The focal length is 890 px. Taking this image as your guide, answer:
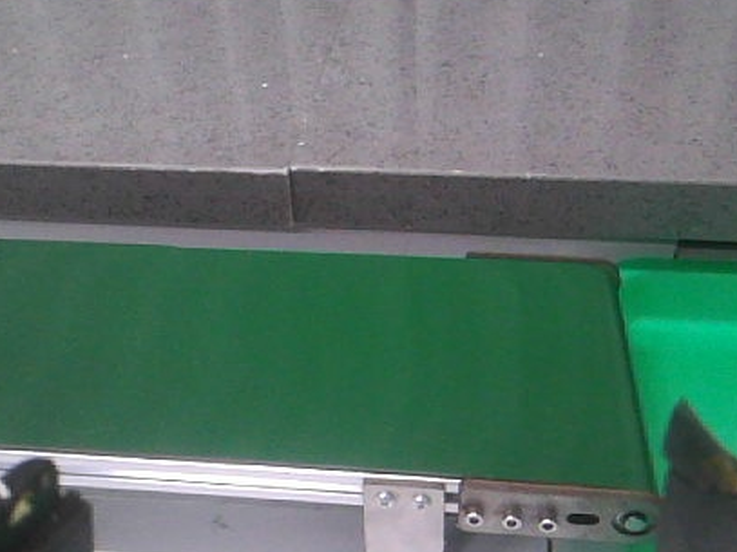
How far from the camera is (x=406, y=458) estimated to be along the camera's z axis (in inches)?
14.53

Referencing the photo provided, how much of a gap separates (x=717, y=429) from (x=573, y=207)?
140 mm

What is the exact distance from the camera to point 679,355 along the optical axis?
0.514 metres

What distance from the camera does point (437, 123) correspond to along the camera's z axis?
21.56 inches

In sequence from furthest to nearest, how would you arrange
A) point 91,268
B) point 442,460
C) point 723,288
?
point 723,288, point 91,268, point 442,460

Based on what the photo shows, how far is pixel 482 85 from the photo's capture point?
0.591 m

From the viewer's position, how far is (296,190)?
51.7 centimetres

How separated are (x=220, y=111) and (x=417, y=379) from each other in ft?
0.826

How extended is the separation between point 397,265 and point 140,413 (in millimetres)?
155

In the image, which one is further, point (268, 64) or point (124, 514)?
point (268, 64)

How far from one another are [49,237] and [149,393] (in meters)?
0.193

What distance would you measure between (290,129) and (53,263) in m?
0.163

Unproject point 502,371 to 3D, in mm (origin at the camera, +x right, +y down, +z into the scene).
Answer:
(61, 44, 408)

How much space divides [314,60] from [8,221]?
23.4 cm

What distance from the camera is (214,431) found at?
383 millimetres

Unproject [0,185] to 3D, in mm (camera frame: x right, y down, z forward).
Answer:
(-220, -54, 531)

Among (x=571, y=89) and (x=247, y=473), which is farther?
(x=571, y=89)

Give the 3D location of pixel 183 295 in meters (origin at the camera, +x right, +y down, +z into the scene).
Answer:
(-0.095, 0.010, 0.455)

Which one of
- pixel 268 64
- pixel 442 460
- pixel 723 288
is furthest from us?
pixel 268 64

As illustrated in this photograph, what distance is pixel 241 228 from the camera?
0.532m

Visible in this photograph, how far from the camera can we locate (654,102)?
1.848ft

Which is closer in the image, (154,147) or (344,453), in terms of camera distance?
(344,453)

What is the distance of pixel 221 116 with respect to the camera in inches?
22.18
